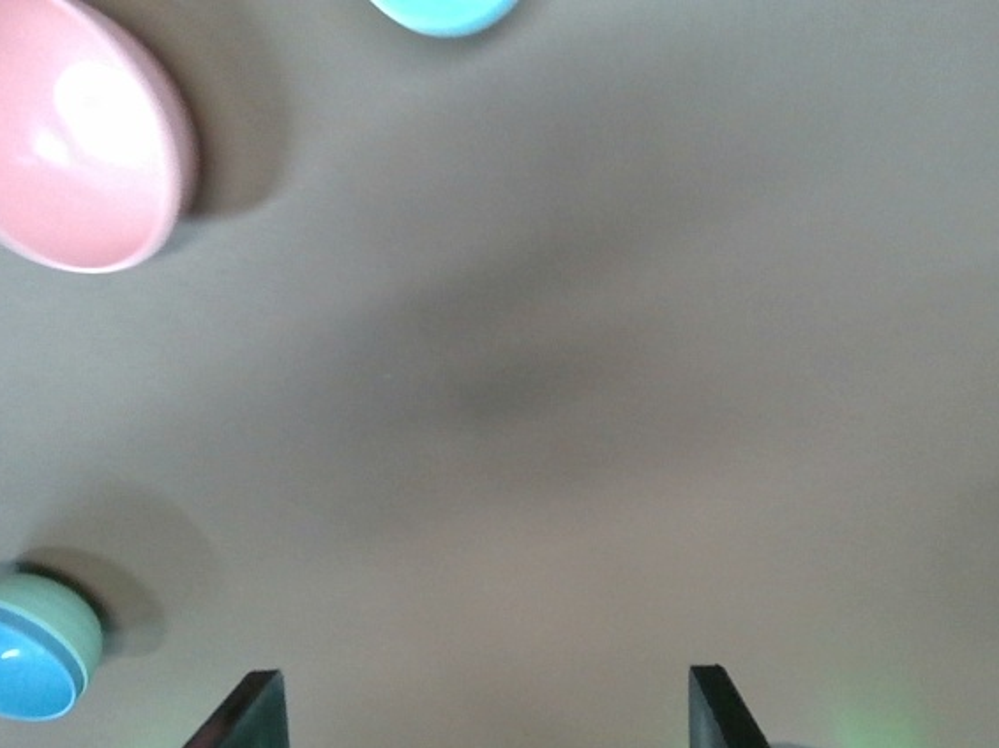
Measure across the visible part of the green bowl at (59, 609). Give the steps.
True size ≈ 12.6 cm
Edge pixels: (35, 575), (35, 720)
Apparent size = 720 − 575 = 145 px
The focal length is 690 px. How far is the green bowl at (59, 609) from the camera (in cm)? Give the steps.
Depth = focal length × true size ÷ apparent size = 690 × 12.6 ÷ 145 = 60.0 cm
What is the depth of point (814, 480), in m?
0.427
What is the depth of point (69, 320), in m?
0.451
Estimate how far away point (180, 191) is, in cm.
35.6
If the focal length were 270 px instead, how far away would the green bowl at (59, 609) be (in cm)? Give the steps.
Depth = focal length × true size ÷ apparent size = 270 × 12.6 ÷ 145 = 23.5 cm
